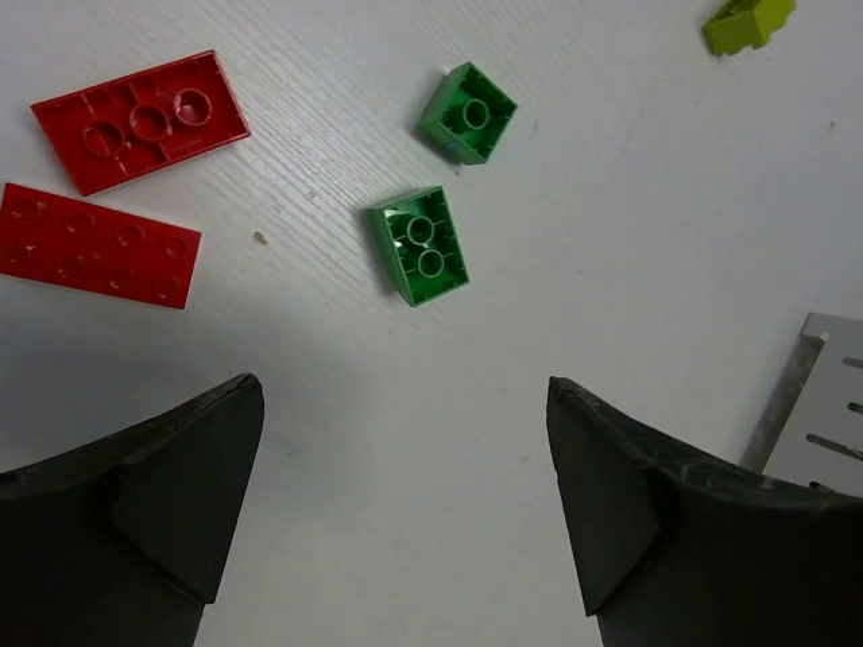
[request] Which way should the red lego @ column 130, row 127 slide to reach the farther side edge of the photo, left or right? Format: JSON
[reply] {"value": "right"}
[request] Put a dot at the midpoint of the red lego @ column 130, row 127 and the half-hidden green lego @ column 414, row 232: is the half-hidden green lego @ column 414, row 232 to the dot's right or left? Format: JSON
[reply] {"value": "right"}
